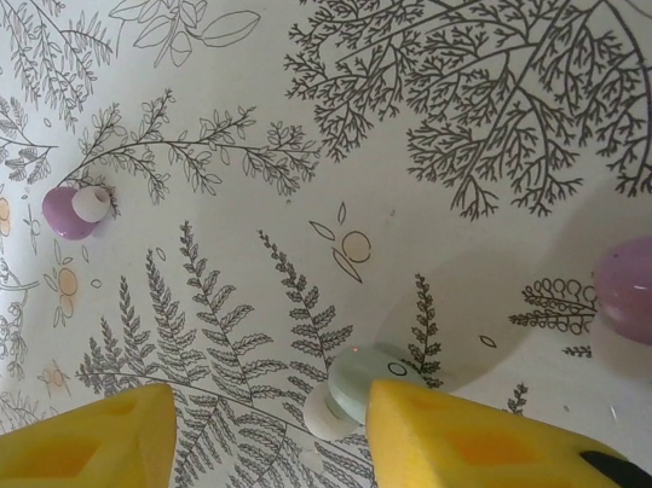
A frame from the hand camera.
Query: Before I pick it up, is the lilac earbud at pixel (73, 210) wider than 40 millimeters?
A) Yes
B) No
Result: B) No
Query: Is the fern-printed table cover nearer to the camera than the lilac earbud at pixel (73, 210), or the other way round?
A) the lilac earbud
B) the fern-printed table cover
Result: B) the fern-printed table cover
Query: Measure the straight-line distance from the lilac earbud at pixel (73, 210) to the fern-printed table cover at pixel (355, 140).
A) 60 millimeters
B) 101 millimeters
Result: B) 101 millimeters
